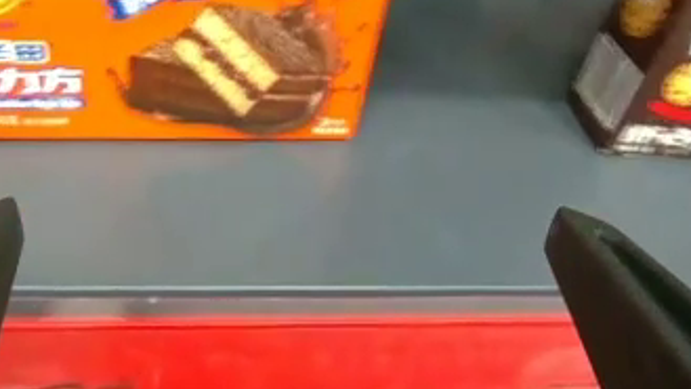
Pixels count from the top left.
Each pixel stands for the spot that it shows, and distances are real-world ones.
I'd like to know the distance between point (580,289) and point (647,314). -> Approximately 1.8 cm.
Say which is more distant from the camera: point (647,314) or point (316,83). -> Point (316,83).
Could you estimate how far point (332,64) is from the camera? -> Approximately 27.1 cm.
